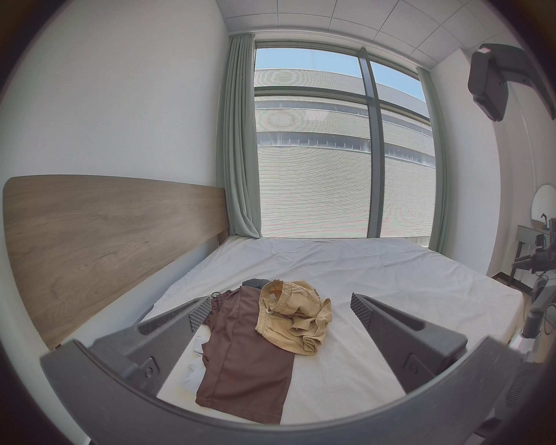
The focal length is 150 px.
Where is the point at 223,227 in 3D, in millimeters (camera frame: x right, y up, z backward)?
(-497, -38, -1318)

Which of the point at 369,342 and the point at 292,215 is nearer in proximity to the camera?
the point at 369,342

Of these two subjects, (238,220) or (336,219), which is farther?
(336,219)

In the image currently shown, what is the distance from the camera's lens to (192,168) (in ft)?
2.945

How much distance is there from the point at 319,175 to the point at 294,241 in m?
0.732

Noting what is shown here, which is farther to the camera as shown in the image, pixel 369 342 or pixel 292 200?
pixel 292 200

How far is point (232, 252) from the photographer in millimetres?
1029

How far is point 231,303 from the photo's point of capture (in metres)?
0.450

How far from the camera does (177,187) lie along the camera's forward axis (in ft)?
2.287

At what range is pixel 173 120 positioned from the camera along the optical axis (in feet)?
2.054

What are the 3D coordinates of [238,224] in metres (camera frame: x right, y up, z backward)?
(-0.367, -0.014, -1.373)

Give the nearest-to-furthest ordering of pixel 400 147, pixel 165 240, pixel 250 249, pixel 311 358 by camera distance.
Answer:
pixel 311 358
pixel 165 240
pixel 250 249
pixel 400 147

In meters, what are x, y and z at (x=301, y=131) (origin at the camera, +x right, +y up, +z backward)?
(0.247, 0.958, -1.420)

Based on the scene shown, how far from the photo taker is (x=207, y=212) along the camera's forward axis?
103.8 cm

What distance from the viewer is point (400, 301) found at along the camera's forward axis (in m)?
0.477

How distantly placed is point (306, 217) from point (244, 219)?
0.642 meters

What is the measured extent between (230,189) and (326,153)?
3.454 ft

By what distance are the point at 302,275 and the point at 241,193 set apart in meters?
0.907

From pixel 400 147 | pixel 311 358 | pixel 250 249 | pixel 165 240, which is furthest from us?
pixel 400 147

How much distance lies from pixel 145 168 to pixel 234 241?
0.874 meters

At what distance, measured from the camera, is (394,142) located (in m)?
1.348

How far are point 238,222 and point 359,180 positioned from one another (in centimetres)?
138.1

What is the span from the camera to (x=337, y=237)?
160.6 centimetres
